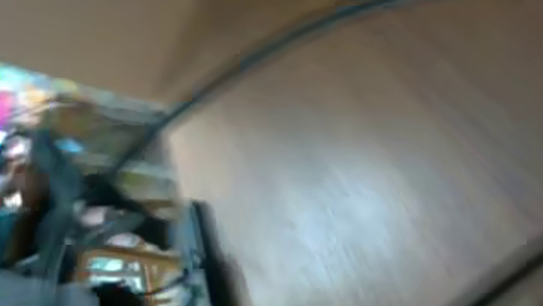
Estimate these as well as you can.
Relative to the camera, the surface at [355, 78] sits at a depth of 18 inches.
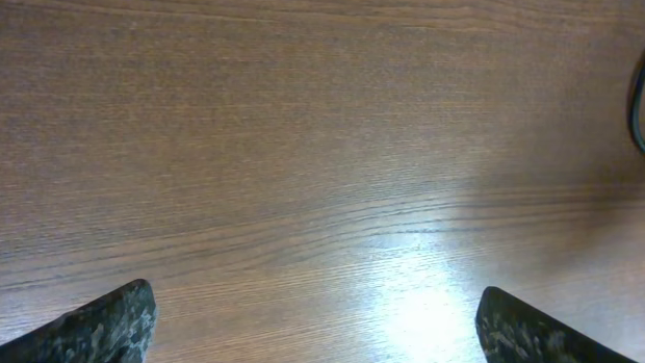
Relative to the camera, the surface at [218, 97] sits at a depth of 9 inches.
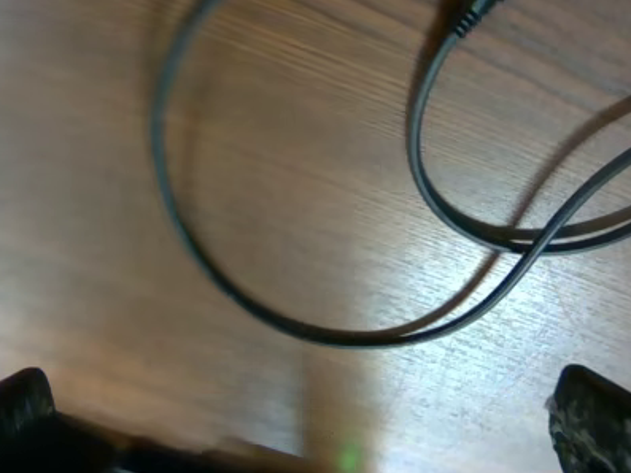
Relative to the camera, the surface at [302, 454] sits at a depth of 14 inches.
